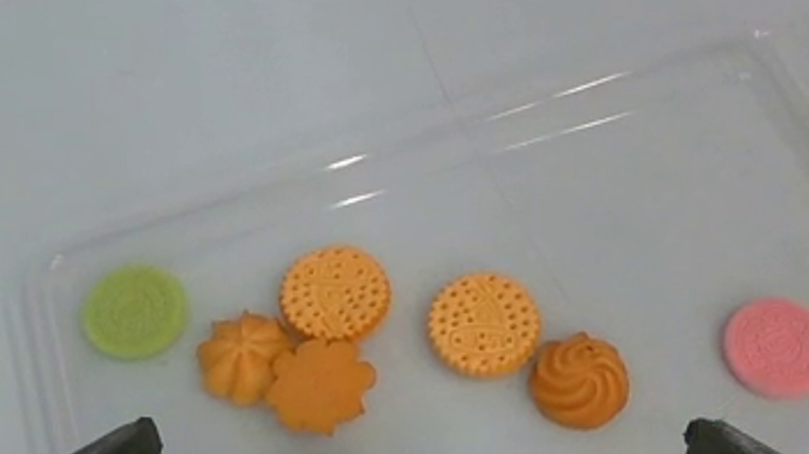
Q: To protect a centred gripper from the ridged orange swirl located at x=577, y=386, on which side should a bumper pad go, left or right?
A: right
Q: Which of the gripper's sides, left or right, faces away from the ridged orange swirl from the wrist camera's view?
A: left
